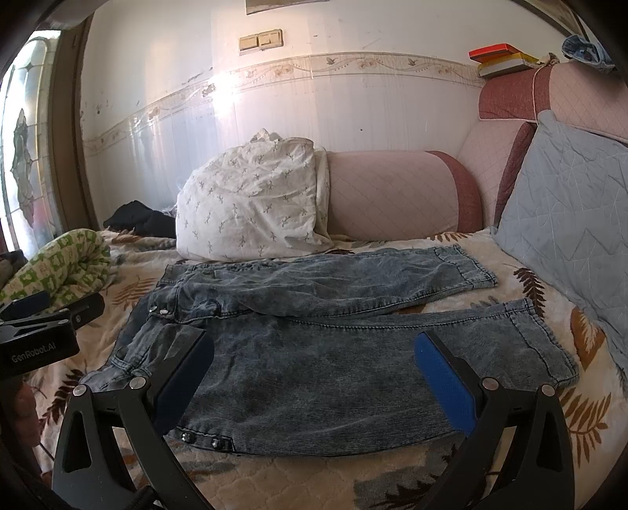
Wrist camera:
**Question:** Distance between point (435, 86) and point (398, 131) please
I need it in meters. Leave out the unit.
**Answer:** 0.245

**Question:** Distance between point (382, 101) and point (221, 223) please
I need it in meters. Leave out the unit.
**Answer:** 0.656

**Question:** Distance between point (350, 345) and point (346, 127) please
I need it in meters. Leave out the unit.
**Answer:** 0.717

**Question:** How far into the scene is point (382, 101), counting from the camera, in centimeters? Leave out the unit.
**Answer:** 66.2

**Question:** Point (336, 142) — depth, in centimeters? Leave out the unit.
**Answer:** 74.6

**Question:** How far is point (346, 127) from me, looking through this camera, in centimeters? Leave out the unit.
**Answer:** 72.0

